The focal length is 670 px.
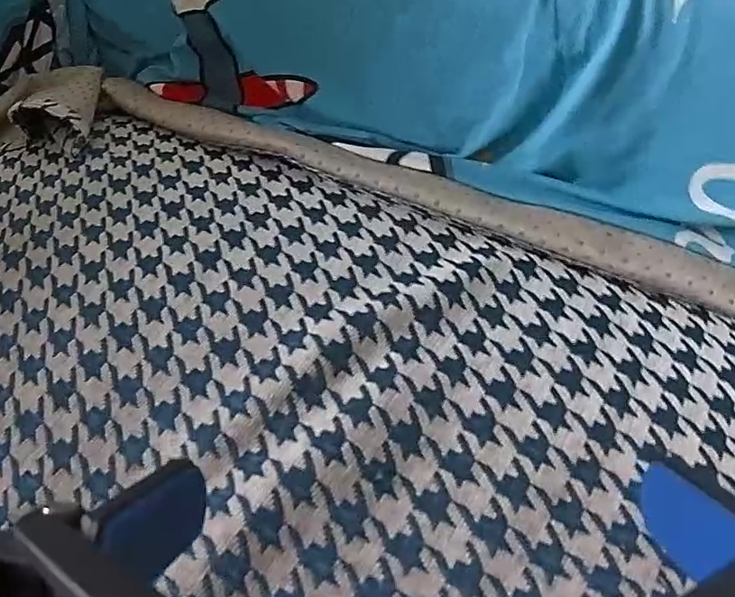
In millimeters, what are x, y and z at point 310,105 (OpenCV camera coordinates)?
(-40, -131, 447)

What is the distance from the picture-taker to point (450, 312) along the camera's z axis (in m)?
0.330

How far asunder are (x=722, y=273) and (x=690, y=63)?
121 mm

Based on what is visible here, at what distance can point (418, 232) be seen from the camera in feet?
1.248

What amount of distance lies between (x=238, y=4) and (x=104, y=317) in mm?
256

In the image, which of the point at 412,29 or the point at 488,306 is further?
the point at 412,29

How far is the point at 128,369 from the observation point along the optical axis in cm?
30.0

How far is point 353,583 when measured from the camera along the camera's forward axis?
0.229 metres

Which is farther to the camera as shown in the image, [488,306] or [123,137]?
[123,137]

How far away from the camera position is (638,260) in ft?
1.142

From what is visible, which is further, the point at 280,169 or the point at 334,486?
the point at 280,169

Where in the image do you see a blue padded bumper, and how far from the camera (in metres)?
(543, 76), 0.369 metres

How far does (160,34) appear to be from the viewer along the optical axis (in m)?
0.486

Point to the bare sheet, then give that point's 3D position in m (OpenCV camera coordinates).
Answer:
[229, 319], at (-0.068, 0.010, 0.325)

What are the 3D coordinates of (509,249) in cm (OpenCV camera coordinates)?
(8.0, -2.8, 37.3)

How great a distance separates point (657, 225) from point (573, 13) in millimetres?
133

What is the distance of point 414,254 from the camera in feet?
1.196

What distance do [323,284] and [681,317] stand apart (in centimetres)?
19.1

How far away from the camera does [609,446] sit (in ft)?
0.887
